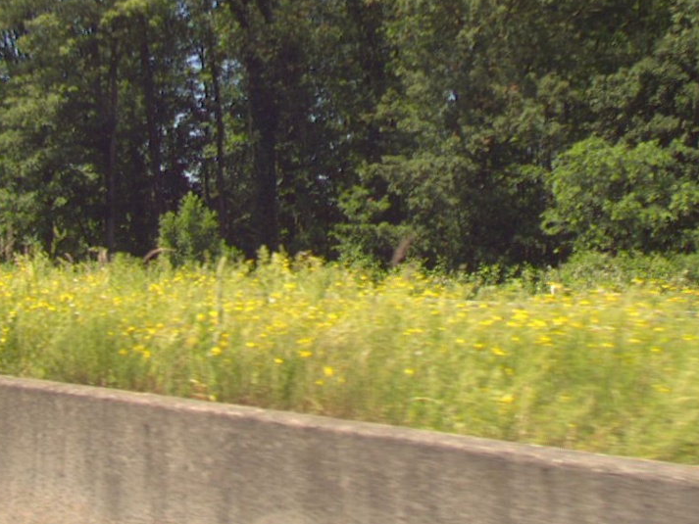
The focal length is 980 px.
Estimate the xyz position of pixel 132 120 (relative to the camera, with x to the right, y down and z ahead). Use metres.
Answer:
(-13.68, -8.67, 60.25)

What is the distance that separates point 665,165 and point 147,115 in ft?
102

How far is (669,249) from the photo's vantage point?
3810cm

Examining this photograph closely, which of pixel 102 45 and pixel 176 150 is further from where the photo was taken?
pixel 176 150

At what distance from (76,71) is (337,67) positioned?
15.2 metres

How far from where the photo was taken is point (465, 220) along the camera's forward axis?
145 ft

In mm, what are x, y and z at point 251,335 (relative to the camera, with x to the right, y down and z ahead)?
(-454, 322, 4433)

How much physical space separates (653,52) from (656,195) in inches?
318

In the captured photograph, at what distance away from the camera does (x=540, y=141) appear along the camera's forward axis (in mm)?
49793

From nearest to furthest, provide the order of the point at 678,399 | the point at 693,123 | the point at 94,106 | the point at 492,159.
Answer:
the point at 678,399, the point at 693,123, the point at 492,159, the point at 94,106

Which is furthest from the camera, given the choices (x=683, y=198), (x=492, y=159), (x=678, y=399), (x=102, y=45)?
(x=102, y=45)

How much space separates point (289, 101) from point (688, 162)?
73.0 feet

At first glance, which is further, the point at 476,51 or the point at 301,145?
the point at 301,145

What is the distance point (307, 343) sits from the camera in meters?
4.43

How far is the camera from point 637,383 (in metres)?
3.75

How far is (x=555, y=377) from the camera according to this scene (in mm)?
3790

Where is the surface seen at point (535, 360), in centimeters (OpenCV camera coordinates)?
(72, 38, 406)

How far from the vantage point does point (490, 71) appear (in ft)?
144

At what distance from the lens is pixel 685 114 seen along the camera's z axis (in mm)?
38807

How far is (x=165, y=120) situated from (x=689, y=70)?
29432 millimetres

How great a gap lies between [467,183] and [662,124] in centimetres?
909

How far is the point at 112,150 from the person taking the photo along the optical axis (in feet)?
184

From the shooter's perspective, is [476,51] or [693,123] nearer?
[693,123]
